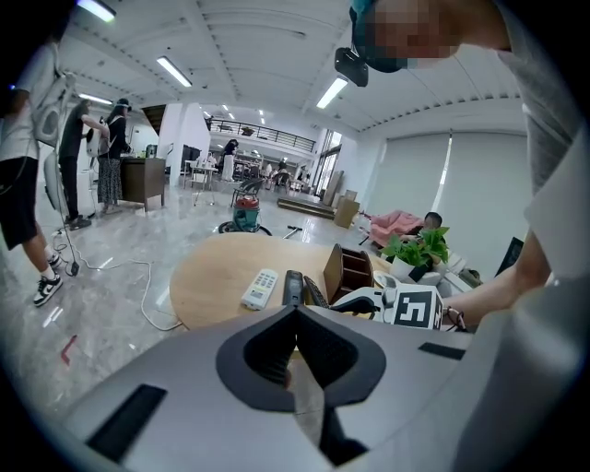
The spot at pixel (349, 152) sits 13.1 feet from the camera.
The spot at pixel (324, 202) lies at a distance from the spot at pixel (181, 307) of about 16.5 feet.
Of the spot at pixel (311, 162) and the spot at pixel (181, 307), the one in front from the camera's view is the spot at pixel (181, 307).
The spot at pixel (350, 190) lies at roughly 12.7 feet from the camera.
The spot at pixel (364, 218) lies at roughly 9.6 feet from the camera.
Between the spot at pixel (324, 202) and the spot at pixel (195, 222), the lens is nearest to the spot at pixel (195, 222).
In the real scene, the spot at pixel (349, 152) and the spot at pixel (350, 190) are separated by 4.7 feet, point to point.
